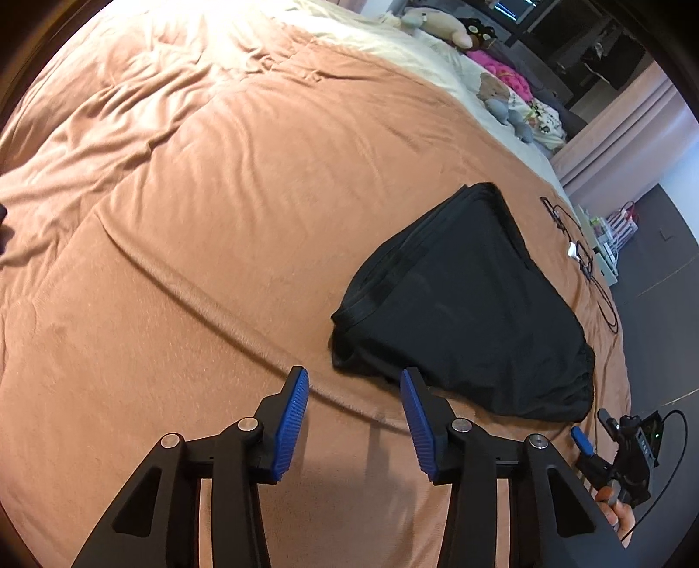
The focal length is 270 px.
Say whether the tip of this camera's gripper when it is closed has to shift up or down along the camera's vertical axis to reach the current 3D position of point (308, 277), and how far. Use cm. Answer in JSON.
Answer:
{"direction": "up", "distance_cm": 5.4}

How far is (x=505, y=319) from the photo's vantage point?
24.3 centimetres

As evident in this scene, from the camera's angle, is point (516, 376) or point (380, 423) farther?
point (516, 376)

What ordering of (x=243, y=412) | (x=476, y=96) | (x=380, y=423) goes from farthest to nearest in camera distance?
1. (x=476, y=96)
2. (x=380, y=423)
3. (x=243, y=412)

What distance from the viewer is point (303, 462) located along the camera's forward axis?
0.143 meters

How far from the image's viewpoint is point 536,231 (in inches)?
15.88

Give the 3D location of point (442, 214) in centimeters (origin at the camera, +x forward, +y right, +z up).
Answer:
(27.9, 10.2, 9.9)

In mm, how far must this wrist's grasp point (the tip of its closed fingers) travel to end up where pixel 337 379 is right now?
50

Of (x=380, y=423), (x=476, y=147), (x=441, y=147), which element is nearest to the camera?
(x=380, y=423)

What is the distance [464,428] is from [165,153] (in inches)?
12.18

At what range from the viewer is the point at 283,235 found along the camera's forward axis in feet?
0.668

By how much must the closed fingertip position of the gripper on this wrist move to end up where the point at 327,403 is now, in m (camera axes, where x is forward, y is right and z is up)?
(0.036, -0.015, -0.031)

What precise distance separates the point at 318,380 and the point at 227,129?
265 mm

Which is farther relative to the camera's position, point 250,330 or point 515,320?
point 515,320

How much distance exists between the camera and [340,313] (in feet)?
0.574

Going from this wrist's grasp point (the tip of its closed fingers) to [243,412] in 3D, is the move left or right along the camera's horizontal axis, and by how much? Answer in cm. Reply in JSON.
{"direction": "left", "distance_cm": 6.4}

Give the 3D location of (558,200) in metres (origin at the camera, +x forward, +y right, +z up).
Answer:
(0.615, 0.649, 0.321)

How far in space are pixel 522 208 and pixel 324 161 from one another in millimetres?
393

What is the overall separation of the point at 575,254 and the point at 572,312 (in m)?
0.282

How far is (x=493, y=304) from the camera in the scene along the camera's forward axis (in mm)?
244

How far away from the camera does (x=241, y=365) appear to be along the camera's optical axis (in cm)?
15.4

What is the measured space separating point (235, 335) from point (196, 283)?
0.047 meters

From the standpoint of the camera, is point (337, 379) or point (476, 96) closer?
point (337, 379)

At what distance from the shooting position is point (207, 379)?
0.464ft

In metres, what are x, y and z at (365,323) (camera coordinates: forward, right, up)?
(0.176, 0.010, -0.014)

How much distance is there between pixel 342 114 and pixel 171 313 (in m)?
0.316

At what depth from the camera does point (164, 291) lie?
0.493ft
